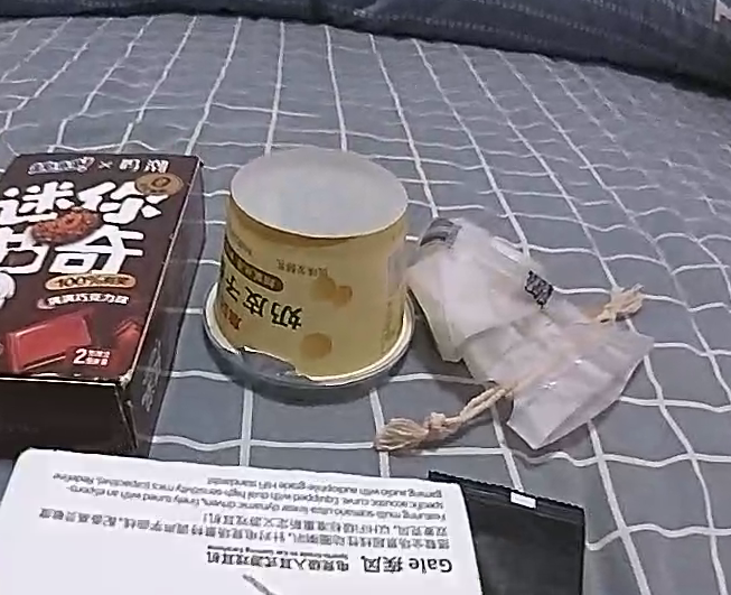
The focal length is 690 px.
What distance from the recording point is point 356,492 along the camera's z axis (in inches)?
3.83

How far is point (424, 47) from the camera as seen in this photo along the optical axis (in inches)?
29.47

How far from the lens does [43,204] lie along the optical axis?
26.5cm

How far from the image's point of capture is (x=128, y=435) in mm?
208

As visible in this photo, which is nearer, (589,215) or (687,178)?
(589,215)

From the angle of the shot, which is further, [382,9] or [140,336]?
[382,9]

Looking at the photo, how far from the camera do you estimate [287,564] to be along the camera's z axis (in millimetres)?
85

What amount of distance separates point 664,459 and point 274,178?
196mm

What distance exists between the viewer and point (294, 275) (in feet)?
0.780

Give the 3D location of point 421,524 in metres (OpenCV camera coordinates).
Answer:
(0.009, 0.032, 0.094)

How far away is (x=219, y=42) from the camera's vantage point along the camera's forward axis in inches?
26.34

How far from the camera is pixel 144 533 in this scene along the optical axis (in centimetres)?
8.4

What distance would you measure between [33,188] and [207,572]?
243mm

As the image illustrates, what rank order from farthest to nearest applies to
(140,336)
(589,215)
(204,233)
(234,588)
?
1. (589,215)
2. (204,233)
3. (140,336)
4. (234,588)

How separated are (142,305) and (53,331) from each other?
0.031m

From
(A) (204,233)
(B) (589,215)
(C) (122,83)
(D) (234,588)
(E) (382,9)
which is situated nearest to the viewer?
(D) (234,588)

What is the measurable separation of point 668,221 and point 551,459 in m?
0.276

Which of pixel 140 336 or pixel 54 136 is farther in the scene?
pixel 54 136

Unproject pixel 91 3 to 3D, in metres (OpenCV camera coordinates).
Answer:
(-0.297, -0.359, 0.715)

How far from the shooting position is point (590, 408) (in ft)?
0.862

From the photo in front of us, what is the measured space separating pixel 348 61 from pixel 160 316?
0.500 metres

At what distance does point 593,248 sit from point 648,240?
0.181ft

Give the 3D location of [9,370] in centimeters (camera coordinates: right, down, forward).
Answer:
(-10.9, 2.0, 19.1)
